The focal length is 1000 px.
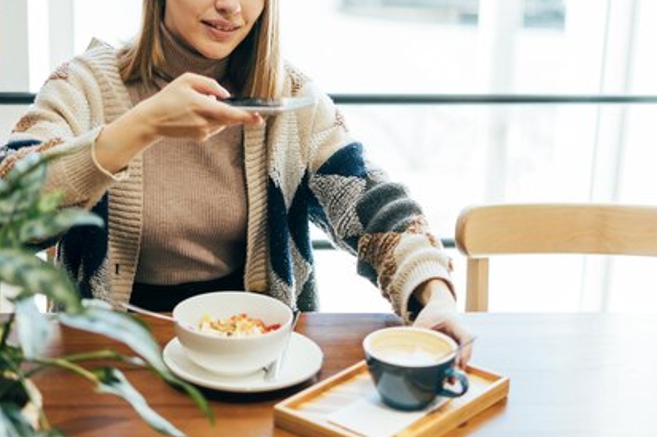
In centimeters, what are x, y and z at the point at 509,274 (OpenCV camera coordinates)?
(47, 14, 265)

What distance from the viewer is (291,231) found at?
172cm

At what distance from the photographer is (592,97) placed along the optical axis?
2.35 m

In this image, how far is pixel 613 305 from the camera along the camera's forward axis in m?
2.62

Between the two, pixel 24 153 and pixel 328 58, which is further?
pixel 328 58

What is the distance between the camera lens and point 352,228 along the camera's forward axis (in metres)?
1.53

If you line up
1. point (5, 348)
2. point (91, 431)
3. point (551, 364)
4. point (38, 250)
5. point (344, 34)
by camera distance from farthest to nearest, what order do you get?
point (344, 34) → point (38, 250) → point (551, 364) → point (91, 431) → point (5, 348)

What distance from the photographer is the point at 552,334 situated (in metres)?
1.32

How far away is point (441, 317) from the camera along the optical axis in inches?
49.9

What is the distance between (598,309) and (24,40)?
1567mm

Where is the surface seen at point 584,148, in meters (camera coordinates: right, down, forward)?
(0.65, -0.18, 2.59)

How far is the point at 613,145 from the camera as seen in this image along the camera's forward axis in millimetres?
2565

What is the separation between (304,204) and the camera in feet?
5.50

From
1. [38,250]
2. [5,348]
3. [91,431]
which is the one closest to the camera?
[5,348]

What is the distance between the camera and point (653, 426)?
3.58ft

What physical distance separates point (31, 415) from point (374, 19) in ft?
5.88

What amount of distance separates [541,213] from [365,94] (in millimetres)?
772

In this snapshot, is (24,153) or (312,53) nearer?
(24,153)

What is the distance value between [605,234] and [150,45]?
80 centimetres

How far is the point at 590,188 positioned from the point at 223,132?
4.21ft

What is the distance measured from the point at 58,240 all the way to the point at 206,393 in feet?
1.77

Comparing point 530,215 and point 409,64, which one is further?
point 409,64

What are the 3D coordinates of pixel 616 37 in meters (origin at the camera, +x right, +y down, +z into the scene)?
(0.71, -0.45, 2.50)
